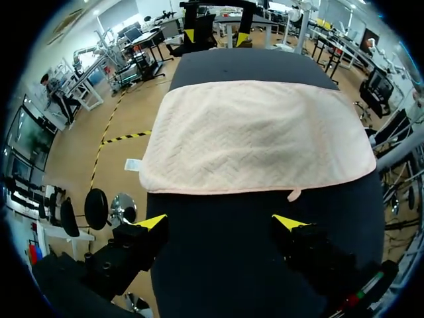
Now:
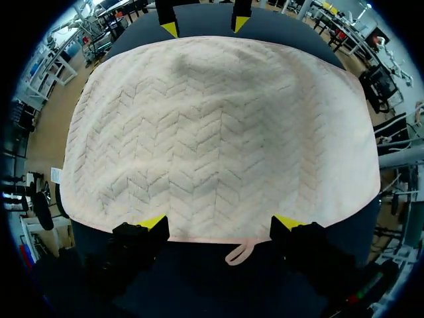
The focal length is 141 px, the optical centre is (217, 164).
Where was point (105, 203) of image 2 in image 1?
[204, 175]
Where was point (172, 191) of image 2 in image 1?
[253, 162]
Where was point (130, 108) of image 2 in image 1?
[217, 121]
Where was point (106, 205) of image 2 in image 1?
[205, 176]
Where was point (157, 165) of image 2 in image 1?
[243, 150]
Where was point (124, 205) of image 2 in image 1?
[222, 173]
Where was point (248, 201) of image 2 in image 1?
[292, 166]
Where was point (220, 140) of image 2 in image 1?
[273, 138]
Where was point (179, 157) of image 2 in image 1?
[255, 146]
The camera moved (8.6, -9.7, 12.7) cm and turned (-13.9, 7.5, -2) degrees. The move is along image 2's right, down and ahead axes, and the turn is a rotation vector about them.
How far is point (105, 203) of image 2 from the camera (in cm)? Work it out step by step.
Same point in image 1: (204, 175)
Lens distortion: too large to triangulate
Estimated depth ≈ 13.6 cm
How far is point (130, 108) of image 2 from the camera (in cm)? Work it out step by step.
Same point in image 1: (217, 121)
Lens distortion: too large to triangulate
Estimated depth ≈ 15.5 cm
